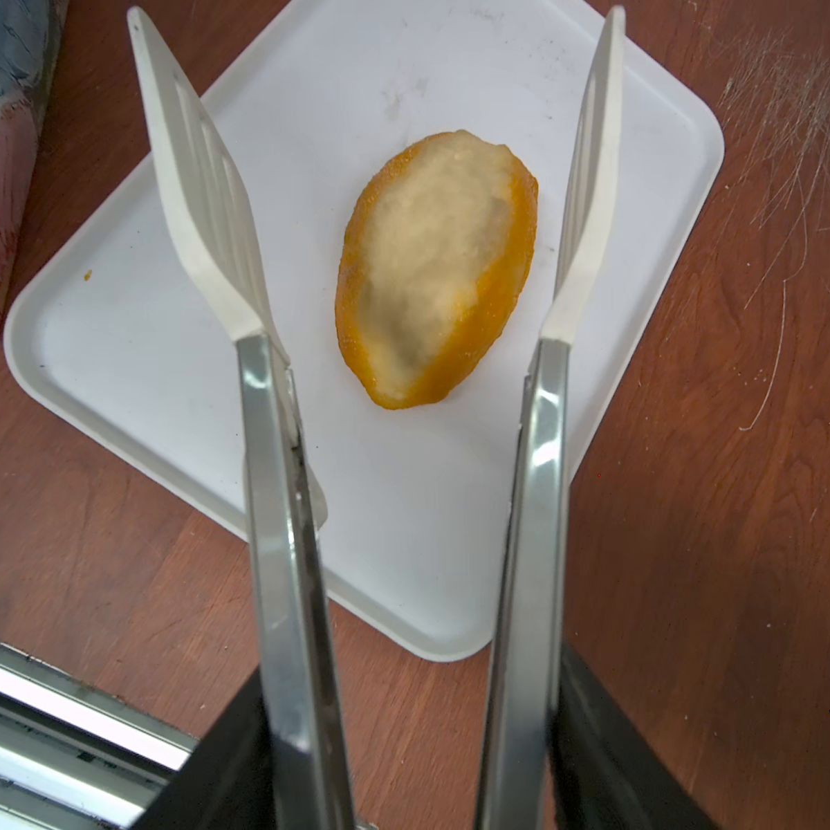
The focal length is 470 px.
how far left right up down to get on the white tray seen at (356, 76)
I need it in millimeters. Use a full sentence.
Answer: The horizontal and vertical correction to target the white tray seen at (356, 76) is 42 mm left and 128 mm up.
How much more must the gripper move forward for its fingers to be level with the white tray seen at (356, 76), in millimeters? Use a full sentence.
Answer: Along the tool axis, the white tray seen at (356, 76) sits beyond the tool tip by 265 mm.
